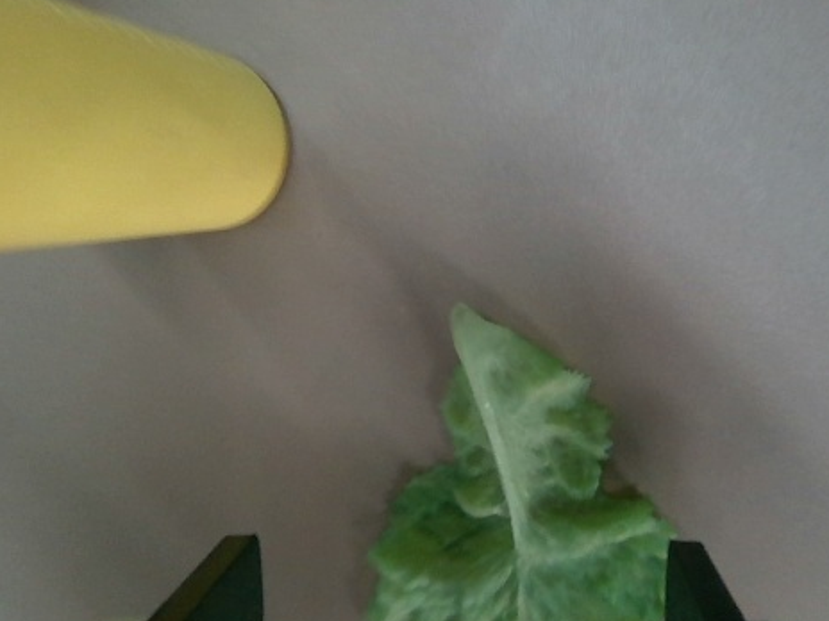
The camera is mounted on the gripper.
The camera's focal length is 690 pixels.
1. Counting pixel rows from the top of the image, which of the green lettuce leaf located at (517, 604) or the yellow squeeze bottle located at (92, 127) has the higher row index?
the green lettuce leaf
2. From the camera's viewpoint, should the yellow squeeze bottle located at (92, 127) be moved left or right to close the sideways gap to the green lettuce leaf located at (517, 604)?
right
3. If the green lettuce leaf located at (517, 604) and the yellow squeeze bottle located at (92, 127) were slid sideways until both sat on one line of sight from the camera, which would be hidden behind the other, the green lettuce leaf located at (517, 604) or the yellow squeeze bottle located at (92, 127)?
the green lettuce leaf
4. If the green lettuce leaf located at (517, 604) is pushed straight away from the yellow squeeze bottle located at (92, 127), which way does the green lettuce leaf located at (517, 604) slide in the image, left or right?
right
